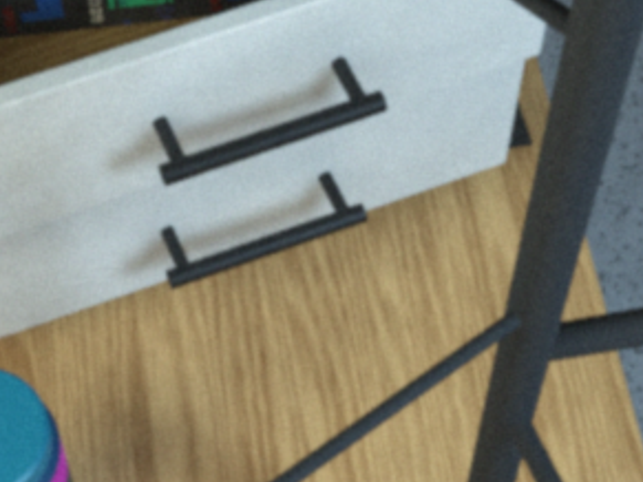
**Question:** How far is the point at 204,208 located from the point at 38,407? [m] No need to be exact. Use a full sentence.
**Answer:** The distance separating the point at 204,208 and the point at 38,407 is roughly 0.18 meters.

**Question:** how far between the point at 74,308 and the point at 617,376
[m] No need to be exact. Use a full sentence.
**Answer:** The point at 74,308 and the point at 617,376 are 0.30 meters apart.

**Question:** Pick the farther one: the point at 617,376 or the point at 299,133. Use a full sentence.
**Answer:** Comparing the point at 617,376 with the point at 299,133, the object at greater depth is the point at 617,376.

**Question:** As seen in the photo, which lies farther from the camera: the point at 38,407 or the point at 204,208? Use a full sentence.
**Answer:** Of the two, the point at 38,407 and the point at 204,208, the farther is the point at 204,208.

